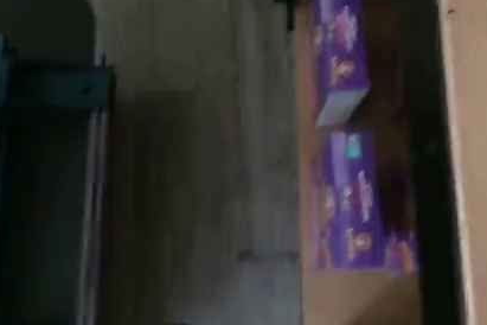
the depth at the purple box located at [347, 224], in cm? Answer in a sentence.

The depth is 74 cm.

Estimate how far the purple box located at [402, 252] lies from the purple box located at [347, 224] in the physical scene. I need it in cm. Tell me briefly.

roughly 14 cm

